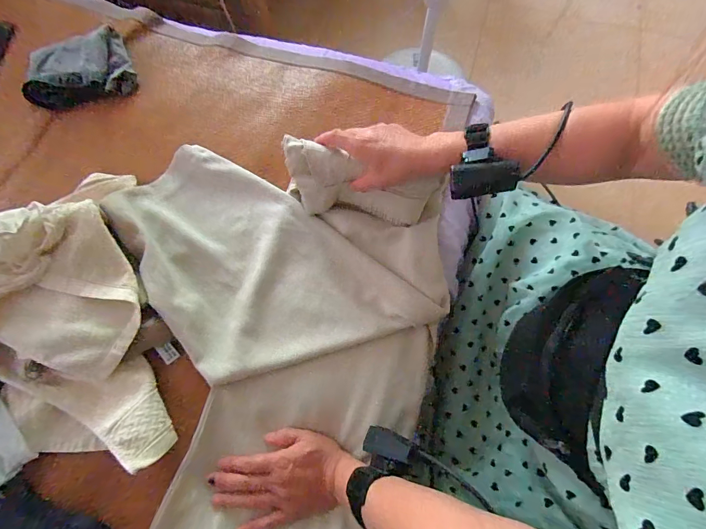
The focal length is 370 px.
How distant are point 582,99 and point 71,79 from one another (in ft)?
5.791

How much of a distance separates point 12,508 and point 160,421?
18.1cm

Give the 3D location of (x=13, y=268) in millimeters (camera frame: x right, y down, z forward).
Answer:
(-421, 5, 460)

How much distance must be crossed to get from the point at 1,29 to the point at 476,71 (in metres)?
1.419

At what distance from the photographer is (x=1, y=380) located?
475 mm

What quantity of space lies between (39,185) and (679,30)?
2101 mm

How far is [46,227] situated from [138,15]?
0.526 meters

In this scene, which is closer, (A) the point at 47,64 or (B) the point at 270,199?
(B) the point at 270,199

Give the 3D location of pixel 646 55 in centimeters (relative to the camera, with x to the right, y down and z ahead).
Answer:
(117.7, -83.7, 148.4)

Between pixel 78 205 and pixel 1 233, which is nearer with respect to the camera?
pixel 1 233

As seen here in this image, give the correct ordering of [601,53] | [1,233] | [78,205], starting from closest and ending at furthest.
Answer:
[1,233], [78,205], [601,53]

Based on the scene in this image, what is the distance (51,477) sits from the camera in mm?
456

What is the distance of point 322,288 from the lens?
535 millimetres

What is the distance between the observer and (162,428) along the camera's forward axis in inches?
17.71

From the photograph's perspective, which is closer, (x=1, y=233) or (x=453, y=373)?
(x=1, y=233)

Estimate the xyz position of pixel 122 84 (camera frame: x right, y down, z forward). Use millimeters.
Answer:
(-399, -312, 643)

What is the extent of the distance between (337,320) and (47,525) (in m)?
0.408

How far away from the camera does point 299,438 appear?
0.475m

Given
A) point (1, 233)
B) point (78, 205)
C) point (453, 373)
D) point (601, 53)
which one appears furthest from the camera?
point (601, 53)

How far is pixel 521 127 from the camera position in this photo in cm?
41.2

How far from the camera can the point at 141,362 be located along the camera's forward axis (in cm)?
48.5

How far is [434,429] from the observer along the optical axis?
57.4cm

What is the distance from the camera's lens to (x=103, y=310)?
0.470 meters
